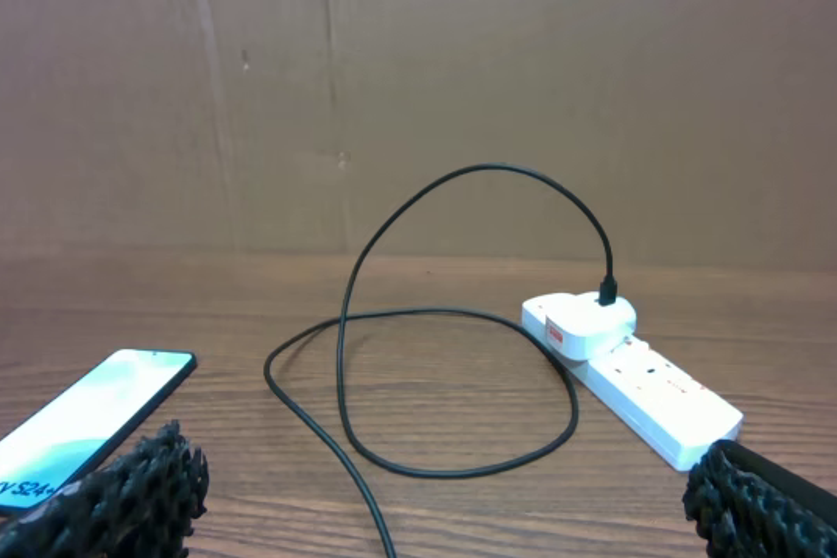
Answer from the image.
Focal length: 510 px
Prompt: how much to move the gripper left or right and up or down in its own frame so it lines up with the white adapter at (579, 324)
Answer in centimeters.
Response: Right: 9.1 centimetres, down: 12.3 centimetres

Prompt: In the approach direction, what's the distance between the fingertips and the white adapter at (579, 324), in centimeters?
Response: 26.9 centimetres

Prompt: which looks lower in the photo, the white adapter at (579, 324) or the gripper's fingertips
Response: The gripper's fingertips

